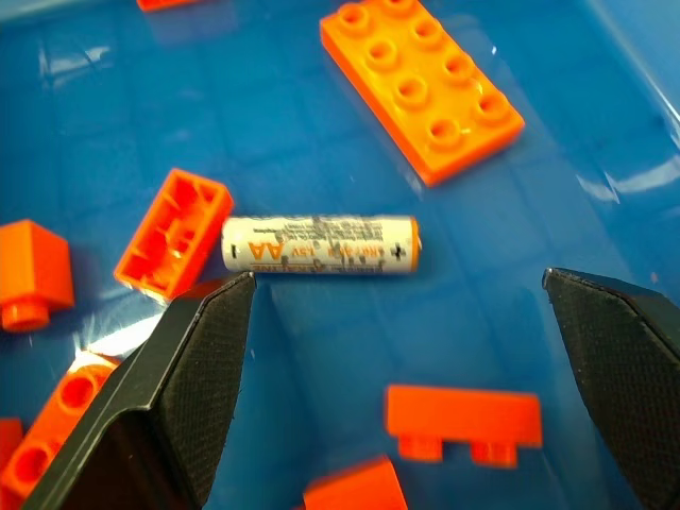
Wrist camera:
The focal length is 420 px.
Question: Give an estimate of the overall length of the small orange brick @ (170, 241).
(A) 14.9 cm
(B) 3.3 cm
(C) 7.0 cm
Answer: B

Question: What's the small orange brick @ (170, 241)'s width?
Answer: 1.9 cm

